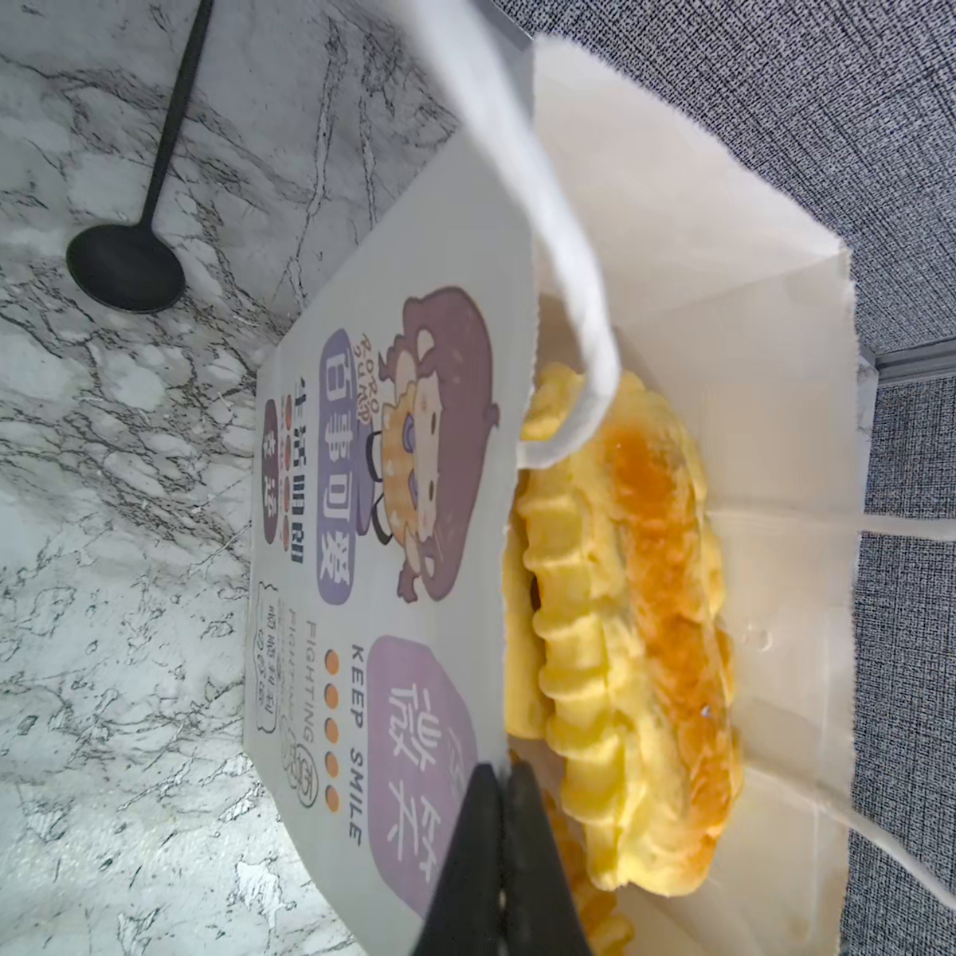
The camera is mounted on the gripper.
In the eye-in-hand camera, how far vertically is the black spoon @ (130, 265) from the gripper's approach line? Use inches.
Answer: Up: 2.4in
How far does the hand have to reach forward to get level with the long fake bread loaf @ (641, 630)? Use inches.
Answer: Approx. 1.8in
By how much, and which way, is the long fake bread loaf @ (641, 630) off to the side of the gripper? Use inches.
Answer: Right: 1.6in
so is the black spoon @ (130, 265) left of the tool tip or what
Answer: Yes
